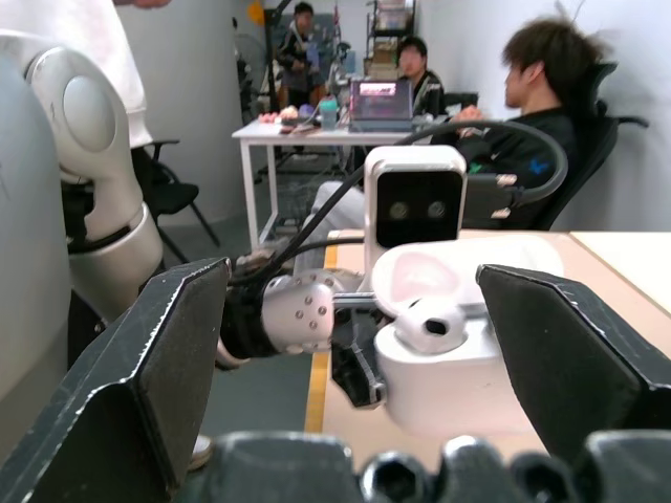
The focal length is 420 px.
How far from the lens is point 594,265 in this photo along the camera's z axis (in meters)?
0.614

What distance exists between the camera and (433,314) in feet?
0.444

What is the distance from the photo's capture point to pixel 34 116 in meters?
0.185

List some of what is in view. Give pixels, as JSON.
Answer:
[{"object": "desk", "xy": [314, 131]}]

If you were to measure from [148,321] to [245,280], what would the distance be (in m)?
0.221

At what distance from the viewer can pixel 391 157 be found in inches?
7.66

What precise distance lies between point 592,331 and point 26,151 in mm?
213

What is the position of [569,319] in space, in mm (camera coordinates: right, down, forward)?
(41, 12, 70)

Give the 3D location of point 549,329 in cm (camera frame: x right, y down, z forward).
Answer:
(4.0, 1.5, 7.6)

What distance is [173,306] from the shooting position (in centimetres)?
6.9

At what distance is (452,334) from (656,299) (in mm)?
541

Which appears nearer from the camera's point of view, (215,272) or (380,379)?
(215,272)

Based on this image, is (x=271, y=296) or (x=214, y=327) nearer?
(x=214, y=327)

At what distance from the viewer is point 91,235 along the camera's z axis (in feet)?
0.864

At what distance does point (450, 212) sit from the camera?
7.63 inches

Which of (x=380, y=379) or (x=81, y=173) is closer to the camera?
(x=380, y=379)

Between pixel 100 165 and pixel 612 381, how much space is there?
0.258m

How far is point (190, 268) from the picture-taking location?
85 millimetres
